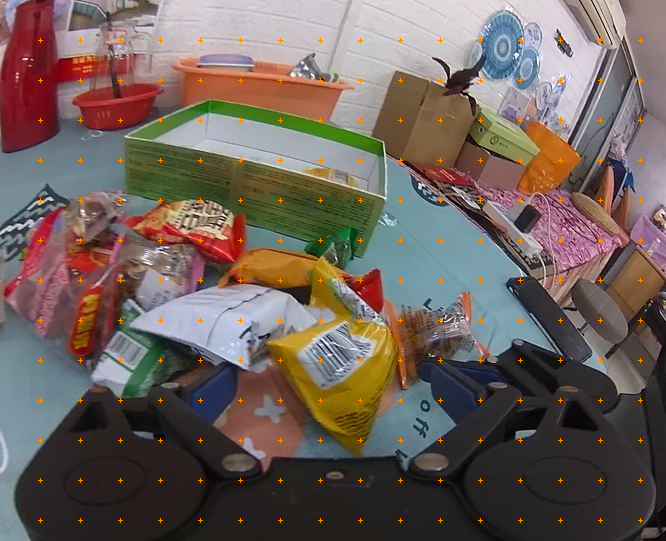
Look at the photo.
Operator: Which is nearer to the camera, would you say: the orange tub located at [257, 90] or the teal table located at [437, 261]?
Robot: The teal table.
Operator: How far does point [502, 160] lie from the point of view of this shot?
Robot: Around 93.1 centimetres.
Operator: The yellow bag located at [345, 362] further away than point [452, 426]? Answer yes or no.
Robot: No
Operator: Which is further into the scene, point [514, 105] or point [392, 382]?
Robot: point [514, 105]
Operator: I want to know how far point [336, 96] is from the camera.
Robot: Around 54.5 centimetres.
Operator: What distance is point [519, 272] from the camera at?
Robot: Approximately 40.9 centimetres.
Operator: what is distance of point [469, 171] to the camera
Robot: Close to 96.9 centimetres.
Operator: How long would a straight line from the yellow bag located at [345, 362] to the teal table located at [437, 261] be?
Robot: I get 24.3 centimetres.
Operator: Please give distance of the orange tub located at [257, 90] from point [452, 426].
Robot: ~51.7 centimetres
